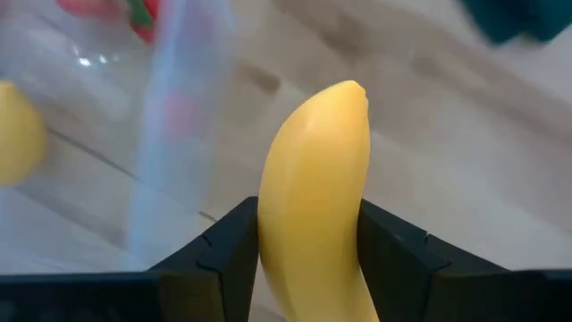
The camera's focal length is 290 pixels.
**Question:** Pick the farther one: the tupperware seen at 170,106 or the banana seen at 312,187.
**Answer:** The tupperware

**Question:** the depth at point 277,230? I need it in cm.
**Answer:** 8.6 centimeters

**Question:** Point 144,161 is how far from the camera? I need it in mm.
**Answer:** 168 millimeters

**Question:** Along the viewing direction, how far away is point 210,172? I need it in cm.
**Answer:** 16.6 centimeters

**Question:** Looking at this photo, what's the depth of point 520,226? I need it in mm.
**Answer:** 156 millimeters

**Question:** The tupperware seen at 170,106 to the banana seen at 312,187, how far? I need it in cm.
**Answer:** 11.2 centimeters

